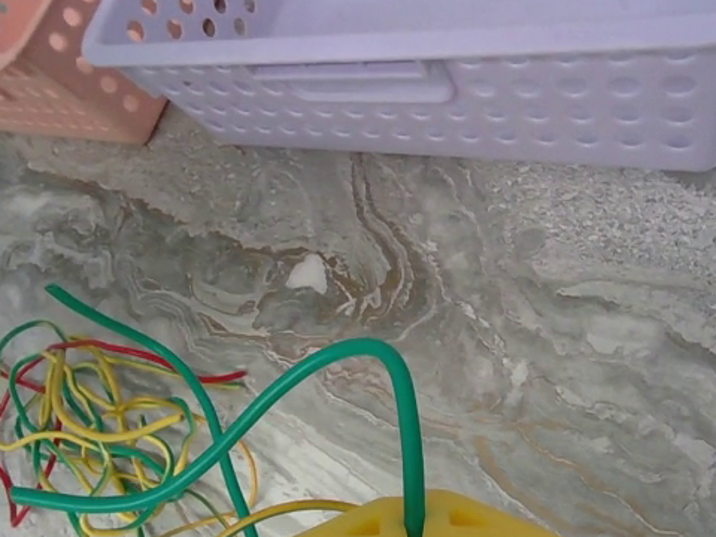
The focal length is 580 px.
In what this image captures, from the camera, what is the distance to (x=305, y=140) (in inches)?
10.92

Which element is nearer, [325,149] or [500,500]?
[500,500]

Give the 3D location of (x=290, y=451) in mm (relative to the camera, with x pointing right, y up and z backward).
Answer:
(-27, -73, -230)

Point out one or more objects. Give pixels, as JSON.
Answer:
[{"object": "tangled cables", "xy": [91, 439]}]

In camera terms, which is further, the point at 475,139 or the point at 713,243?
the point at 475,139

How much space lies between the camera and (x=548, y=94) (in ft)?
0.592

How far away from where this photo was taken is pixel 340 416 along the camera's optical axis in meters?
0.226

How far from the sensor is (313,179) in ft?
0.928

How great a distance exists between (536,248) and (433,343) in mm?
53

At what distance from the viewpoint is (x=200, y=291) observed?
11.31 inches

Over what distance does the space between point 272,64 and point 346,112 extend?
37mm

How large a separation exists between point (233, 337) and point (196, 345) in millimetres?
21

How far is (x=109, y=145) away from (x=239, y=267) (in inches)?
5.87

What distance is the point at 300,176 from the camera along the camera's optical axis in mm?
288

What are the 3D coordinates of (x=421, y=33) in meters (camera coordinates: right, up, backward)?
(0.019, 0.068, -0.171)

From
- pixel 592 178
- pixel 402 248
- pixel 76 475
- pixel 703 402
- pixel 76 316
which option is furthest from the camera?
pixel 76 316

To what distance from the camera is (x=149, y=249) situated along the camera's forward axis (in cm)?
31.6

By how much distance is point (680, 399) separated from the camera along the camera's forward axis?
0.174 meters
